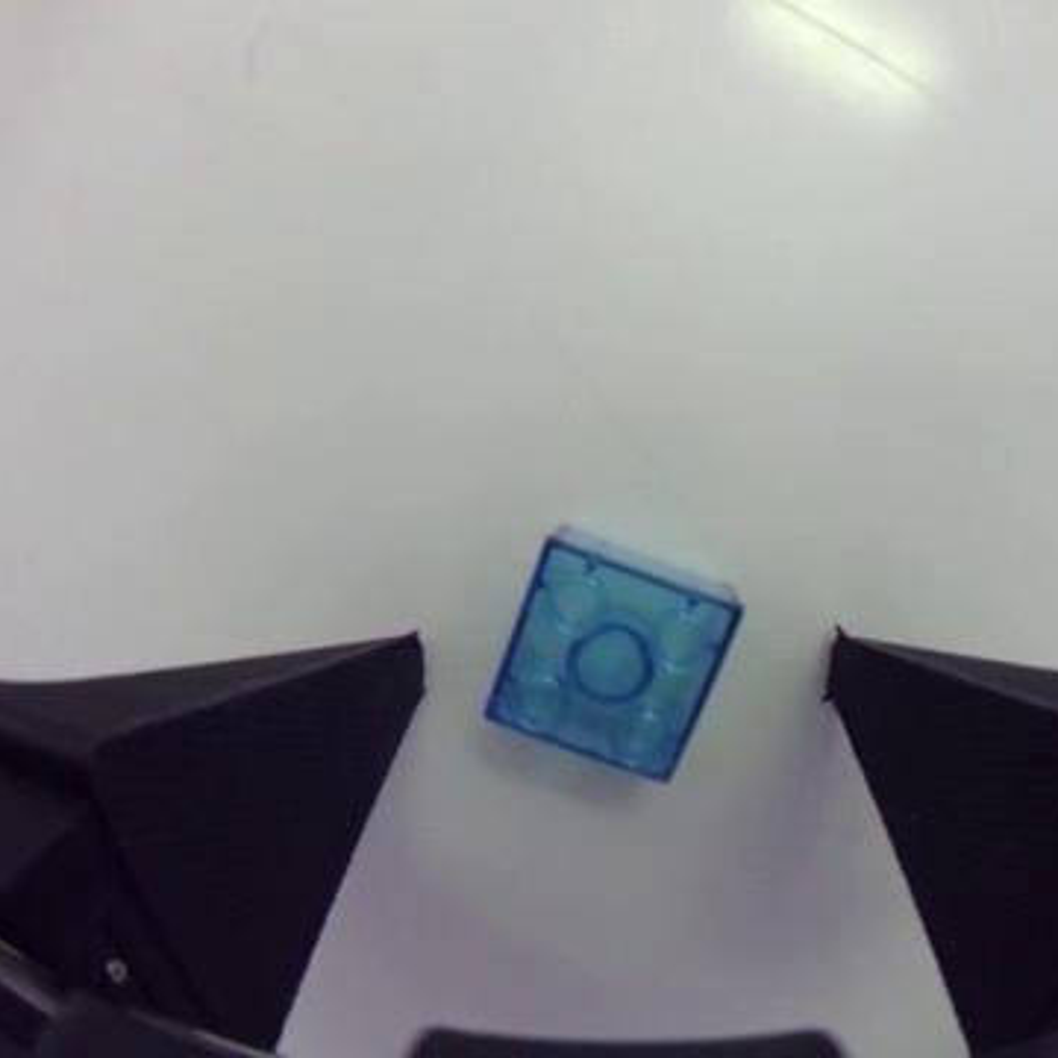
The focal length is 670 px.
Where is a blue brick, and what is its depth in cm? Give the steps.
Location: (624, 633)
Edge pixels: (518, 620), (706, 689)
Apparent size = √((706 − 518)² + (689 − 620)²) = 200 px
True size ≈ 3.1 cm
Depth = focal length × true size / apparent size = 670 × 3.1 / 200 = 10.4 cm
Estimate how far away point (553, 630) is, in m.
0.099
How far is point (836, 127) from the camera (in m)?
0.112
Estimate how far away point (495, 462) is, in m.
0.115
